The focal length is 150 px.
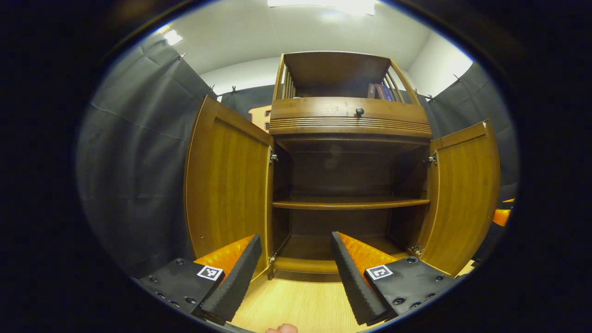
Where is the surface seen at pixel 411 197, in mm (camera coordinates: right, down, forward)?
(502, 139, 485)

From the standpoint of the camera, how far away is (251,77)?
184.8cm

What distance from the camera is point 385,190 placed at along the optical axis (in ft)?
2.340

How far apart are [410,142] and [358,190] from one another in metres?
0.432

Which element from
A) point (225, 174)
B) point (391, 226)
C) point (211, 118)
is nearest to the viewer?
point (211, 118)

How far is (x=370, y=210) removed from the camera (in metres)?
0.719

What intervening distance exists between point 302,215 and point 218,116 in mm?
709

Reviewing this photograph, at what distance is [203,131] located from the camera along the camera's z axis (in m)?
0.197

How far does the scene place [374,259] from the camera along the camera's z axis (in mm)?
81

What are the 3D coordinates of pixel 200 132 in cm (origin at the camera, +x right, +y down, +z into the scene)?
(-14.8, -6.4, 18.8)

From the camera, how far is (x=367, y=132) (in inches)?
16.09

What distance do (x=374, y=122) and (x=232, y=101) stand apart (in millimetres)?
1244

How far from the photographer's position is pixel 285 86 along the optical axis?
63.5cm

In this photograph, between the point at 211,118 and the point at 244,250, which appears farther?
the point at 211,118

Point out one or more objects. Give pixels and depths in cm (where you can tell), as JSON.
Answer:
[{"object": "small dark round knob", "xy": [359, 111], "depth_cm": 40.5}, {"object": "pale wooden floor", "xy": [296, 303]}]

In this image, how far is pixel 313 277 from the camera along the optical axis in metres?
0.443

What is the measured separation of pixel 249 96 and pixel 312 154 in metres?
0.889

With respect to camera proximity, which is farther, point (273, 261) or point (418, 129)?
point (273, 261)
